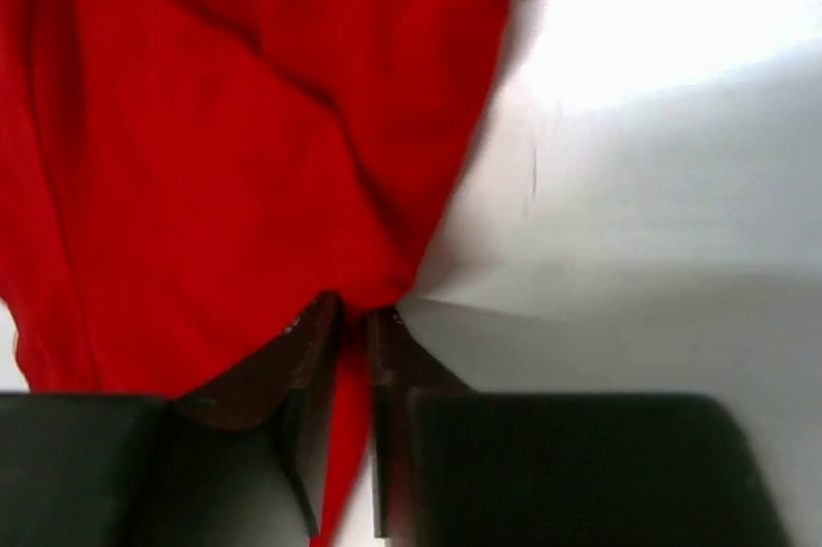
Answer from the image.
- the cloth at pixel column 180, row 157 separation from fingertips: 0.083 metres
